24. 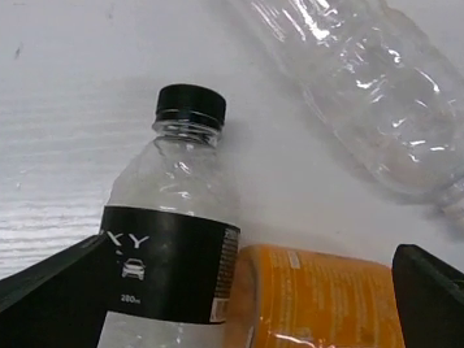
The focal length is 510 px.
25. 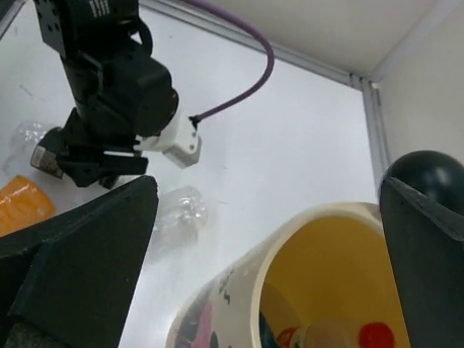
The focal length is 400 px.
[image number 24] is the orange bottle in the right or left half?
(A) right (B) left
(A)
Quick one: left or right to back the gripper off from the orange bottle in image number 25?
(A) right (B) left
(A)
